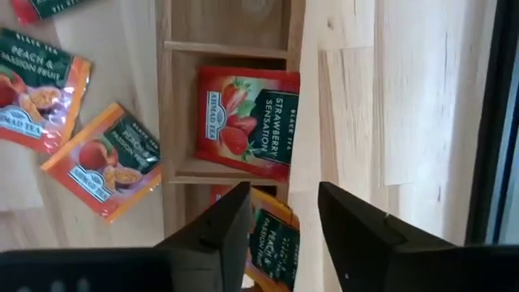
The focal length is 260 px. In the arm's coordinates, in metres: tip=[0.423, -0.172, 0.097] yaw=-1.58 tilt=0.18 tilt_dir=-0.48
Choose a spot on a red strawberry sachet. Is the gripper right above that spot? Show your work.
Red strawberry sachet: pixel (247, 122)
Where the gripper would land: (274, 158)
Gap right in the picture ≈ -0.016 m
Gap up in the picture ≈ 0.022 m
Picture right, in the arm's axes = (cos(yaw), sin(yaw)) = (cos(-1.58), sin(-1.58)) = (-0.009, -1.000)
Picture up, in the arm's axes = (-sin(yaw), cos(yaw)) = (1.000, -0.009)
Move = gap right × picture right + gap up × picture up = -0.016 × (-0.009, -1.000) + 0.022 × (1.000, -0.009) = (0.022, 0.016) m
New position = tip + move = (0.423, -0.172) + (0.022, 0.016) = (0.445, -0.156) m
Distance to move = √(0.022² + 0.016²) = 0.027 m
Lined up (within 0.02 m)? 0.027 ≥ 0.02, so no
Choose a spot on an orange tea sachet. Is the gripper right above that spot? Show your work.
Orange tea sachet: pixel (272, 235)
Where the gripper would land: (274, 158)
Gap right in the picture ≈ -0.003 m
Gap up in the picture ≈ -0.047 m
Picture right, in the arm's axes = (cos(yaw), sin(yaw)) = (cos(-1.58), sin(-1.58)) = (-0.009, -1.000)
Picture up, in the arm's axes = (-sin(yaw), cos(yaw)) = (1.000, -0.009)
Move = gap right × picture right + gap up × picture up = -0.003 × (-0.009, -1.000) + (-0.047) × (1.000, -0.009) = (-0.047, 0.003) m
New position = tip + move = (0.423, -0.172) + (-0.047, 0.003) = (0.376, -0.169) m
Distance to move = √((-0.047)² + 0.003²) = 0.047 m
Lined up (within 0.02 m)? 0.047 ≥ 0.02, so no
